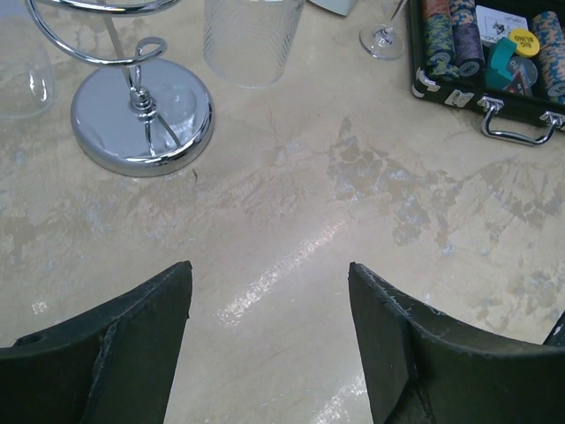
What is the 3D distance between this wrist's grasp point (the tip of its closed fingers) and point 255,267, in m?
0.198

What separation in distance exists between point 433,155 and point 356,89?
132mm

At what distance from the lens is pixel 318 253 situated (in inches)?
14.21

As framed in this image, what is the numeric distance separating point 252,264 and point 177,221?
0.286 feet

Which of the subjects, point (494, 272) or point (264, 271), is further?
point (494, 272)

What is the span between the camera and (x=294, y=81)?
0.441 metres

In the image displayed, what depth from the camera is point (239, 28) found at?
23.1 centimetres

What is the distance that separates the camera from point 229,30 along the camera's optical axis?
0.233 m

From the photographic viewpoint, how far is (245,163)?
384mm

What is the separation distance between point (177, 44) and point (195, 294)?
12.27 inches

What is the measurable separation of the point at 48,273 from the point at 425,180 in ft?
1.347

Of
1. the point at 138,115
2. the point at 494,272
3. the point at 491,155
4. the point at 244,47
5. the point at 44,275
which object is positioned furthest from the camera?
the point at 491,155

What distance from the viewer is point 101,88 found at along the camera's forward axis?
0.361m

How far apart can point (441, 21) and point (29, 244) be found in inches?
21.94

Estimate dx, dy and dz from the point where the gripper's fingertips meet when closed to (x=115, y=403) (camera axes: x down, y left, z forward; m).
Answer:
(0.020, 0.033, -0.068)

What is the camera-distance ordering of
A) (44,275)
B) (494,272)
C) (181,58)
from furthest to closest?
(181,58) > (494,272) > (44,275)

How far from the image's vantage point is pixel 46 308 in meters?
0.295

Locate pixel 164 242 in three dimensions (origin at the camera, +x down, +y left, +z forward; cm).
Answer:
(2.7, 12.1, 33.5)

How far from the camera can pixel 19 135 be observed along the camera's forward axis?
34.8 cm

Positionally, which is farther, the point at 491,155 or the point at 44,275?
the point at 491,155

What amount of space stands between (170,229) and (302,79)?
0.836 ft

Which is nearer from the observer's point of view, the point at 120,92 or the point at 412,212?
the point at 120,92

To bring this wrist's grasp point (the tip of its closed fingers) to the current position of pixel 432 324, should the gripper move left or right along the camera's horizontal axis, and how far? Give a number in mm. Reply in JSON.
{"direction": "right", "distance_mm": 43}

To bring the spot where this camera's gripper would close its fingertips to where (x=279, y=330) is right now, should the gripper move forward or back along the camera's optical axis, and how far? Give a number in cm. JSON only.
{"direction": "forward", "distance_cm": 17.7}

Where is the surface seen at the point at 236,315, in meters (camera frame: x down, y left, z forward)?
(0.095, 0.049, 0.322)

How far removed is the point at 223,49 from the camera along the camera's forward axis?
0.247 metres

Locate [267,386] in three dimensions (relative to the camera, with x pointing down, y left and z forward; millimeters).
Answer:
(153, 19, 305)
